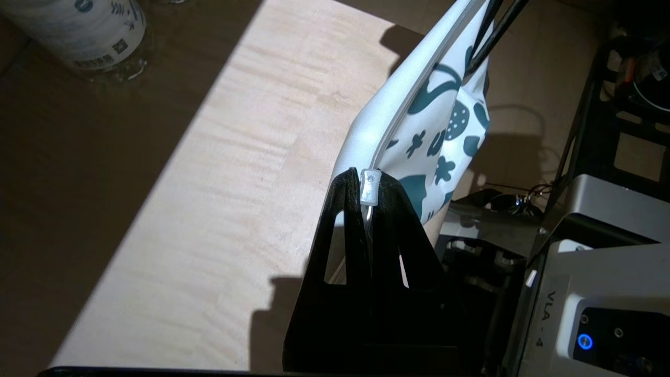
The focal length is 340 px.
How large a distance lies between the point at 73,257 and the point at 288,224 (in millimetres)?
151

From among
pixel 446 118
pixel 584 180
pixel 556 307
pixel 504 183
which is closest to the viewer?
pixel 446 118

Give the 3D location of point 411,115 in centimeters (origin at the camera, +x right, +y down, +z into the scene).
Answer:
(3.1, -3.1, 13.8)

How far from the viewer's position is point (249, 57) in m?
0.28

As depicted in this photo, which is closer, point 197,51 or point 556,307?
point 197,51

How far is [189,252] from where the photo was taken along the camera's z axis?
0.24m

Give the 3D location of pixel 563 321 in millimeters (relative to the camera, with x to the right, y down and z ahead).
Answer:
(234, 132, 348)

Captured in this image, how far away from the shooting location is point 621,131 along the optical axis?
17.11 inches

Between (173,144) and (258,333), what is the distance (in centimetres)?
15.4

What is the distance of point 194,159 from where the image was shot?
259 millimetres

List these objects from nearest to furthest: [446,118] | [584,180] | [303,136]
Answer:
[446,118], [303,136], [584,180]

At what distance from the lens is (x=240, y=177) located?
0.26 metres

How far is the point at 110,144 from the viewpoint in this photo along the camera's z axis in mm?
259

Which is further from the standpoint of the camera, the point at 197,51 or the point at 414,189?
the point at 197,51

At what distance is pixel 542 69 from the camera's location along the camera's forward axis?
1210 millimetres

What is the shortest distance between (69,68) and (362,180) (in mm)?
257

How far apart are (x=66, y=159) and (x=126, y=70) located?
81mm

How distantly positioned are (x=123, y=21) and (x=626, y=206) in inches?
21.15

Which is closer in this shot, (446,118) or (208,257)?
(446,118)

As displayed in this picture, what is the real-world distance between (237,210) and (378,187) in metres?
0.16

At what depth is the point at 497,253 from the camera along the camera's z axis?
815mm

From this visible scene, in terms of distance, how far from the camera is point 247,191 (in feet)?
0.84

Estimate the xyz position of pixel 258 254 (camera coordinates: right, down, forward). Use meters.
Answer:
(-0.055, 0.044, 0.244)
